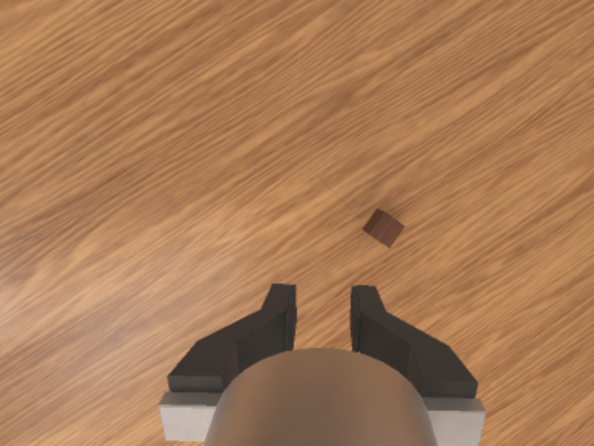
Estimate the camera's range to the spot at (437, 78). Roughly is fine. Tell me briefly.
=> Somewhere near 11 inches.
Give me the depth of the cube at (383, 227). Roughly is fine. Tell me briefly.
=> 11 inches from the camera.
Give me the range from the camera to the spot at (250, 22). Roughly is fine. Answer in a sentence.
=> It's about 10 inches away.
